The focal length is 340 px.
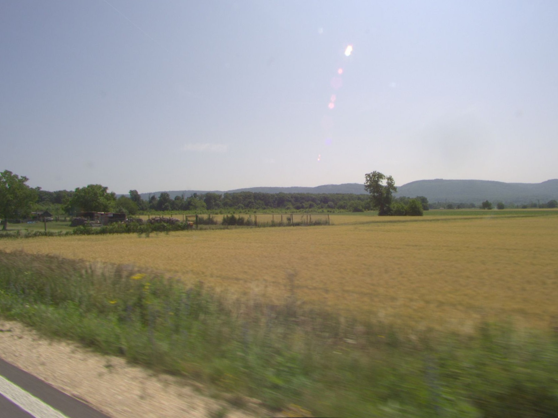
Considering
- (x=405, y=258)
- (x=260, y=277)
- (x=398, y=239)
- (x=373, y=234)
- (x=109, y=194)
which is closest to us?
(x=260, y=277)

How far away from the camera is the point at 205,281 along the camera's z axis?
30.5 feet

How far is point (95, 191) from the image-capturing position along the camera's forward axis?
71.9 meters

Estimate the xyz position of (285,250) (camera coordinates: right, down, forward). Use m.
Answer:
(0.36, 2.11, 17.96)

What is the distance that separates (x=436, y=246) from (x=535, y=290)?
33.2 ft

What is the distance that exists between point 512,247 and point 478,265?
766cm

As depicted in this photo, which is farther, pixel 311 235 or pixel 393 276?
pixel 311 235

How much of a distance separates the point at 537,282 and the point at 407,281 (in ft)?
11.5

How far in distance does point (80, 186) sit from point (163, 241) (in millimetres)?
60287

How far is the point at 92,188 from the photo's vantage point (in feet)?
235

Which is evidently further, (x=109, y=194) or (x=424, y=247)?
(x=109, y=194)

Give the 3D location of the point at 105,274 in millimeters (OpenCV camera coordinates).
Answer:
(-3496, 1284, 7150)

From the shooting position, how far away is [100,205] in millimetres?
71688

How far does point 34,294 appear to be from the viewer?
696 centimetres

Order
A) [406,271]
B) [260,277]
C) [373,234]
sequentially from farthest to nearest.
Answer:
[373,234] > [406,271] > [260,277]

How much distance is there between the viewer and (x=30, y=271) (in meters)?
7.94

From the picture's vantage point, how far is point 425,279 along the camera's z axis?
31.0 feet

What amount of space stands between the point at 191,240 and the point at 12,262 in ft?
61.6

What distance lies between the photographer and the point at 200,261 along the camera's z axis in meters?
14.2

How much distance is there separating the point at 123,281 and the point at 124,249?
13.7 metres

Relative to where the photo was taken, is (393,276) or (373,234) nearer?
(393,276)

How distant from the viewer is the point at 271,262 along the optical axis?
13.4 metres

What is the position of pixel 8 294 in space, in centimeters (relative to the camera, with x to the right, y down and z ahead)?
(-555, 170, 740)
